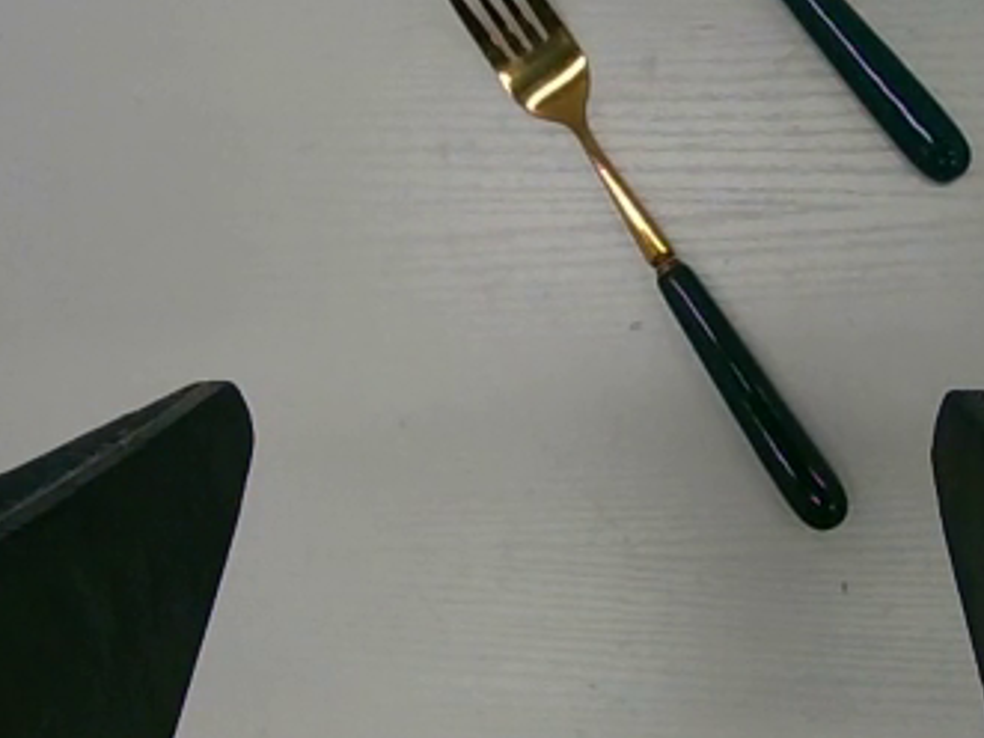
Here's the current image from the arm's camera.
### Where should a text box go to avoid covering the dark green handle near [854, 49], right or left?
A. right
B. left
B.

### A person stands in front of the camera, facing it. Which of their hands, right or left, is nearer to the dark green handle?
A. left
B. right
A.

